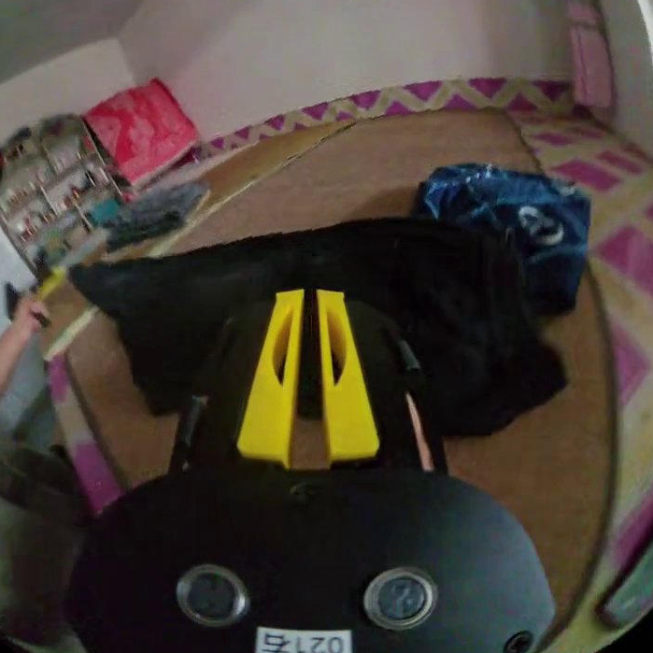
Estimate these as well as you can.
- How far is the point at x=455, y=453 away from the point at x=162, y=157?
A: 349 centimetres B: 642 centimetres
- A
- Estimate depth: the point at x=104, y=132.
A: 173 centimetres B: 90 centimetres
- A
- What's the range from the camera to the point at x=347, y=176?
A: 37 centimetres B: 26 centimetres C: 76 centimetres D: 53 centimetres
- C
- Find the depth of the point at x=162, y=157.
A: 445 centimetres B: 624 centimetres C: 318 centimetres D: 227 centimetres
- D
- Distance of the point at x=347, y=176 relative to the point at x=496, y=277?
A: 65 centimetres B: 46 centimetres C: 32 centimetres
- A
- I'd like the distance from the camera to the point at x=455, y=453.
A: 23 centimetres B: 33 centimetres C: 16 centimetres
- A
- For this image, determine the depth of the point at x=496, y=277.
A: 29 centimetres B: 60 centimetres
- A
